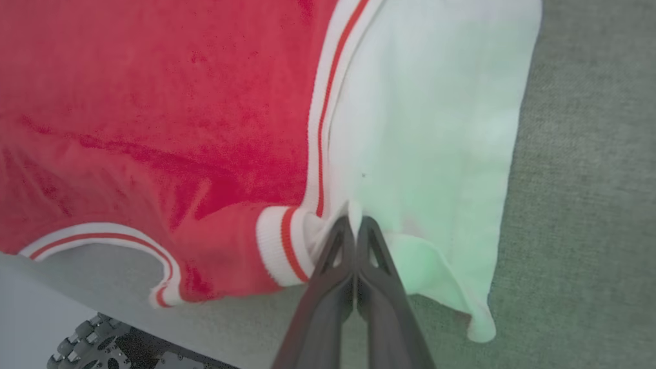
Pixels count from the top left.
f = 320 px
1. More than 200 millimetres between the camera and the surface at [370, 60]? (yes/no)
no
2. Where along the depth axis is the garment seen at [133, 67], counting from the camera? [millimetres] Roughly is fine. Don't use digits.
one hundred sixty-four millimetres
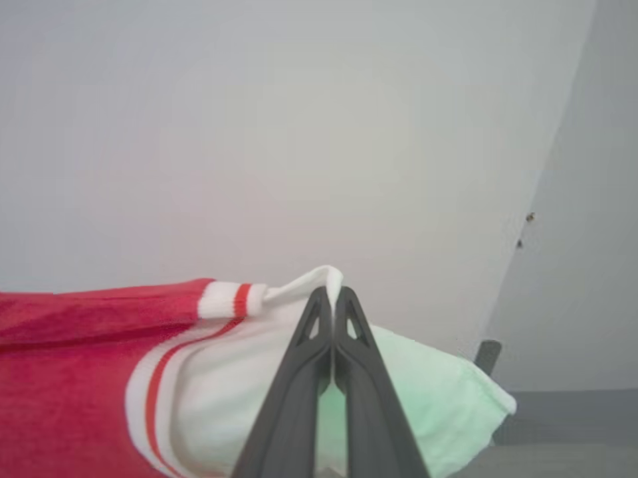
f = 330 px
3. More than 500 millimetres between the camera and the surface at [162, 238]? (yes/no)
no
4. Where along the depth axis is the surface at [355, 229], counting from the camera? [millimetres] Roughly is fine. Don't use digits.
three hundred ten millimetres
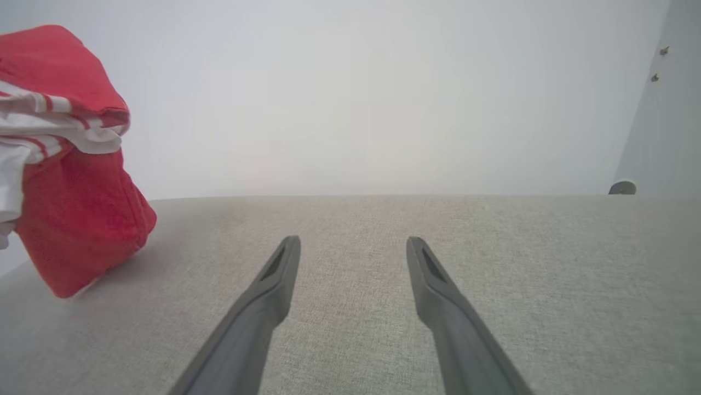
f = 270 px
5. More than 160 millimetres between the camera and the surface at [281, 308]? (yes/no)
no
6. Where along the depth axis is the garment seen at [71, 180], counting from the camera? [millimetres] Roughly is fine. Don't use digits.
two hundred twenty-one millimetres
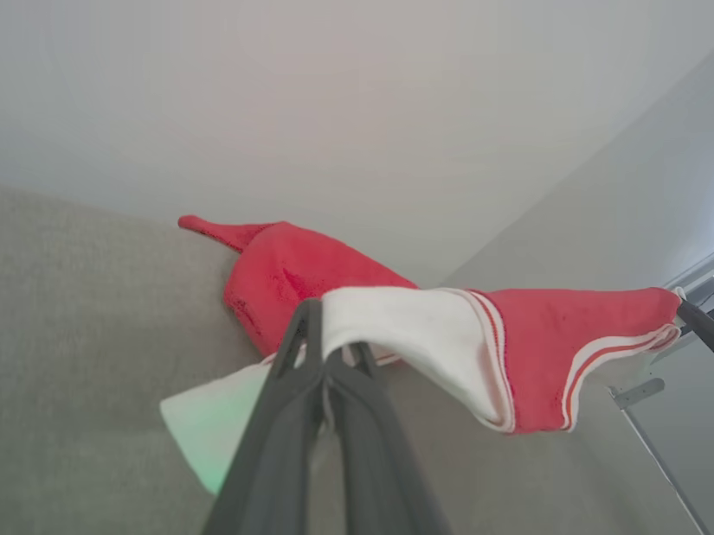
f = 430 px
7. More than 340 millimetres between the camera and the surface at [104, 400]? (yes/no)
no
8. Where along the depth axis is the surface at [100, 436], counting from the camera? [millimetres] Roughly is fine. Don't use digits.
one hundred ninety-four millimetres
